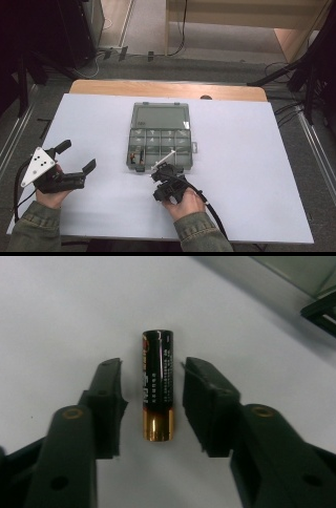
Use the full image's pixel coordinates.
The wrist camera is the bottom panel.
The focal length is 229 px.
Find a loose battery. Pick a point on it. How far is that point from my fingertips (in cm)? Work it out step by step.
Where the fingertips would meet: pixel (154, 395), depth ≈ 11.2 cm
Loose battery: pixel (157, 384), depth ≈ 10.0 cm
Forward = object depth - fingertip depth = 10.0 - 11.2 = -1.2 cm
Right of the fingertips ≈ 0.0 cm
Down from the fingertips ≈ -0.5 cm
Straight-line distance = sqrt(forward^2 + right^2 + down^2) = sqrt((-1.2)^2 + 0.0^2 + (-0.5)^2) = 1.3 cm
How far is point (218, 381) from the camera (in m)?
0.078
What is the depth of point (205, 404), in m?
0.077
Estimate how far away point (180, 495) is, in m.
0.116
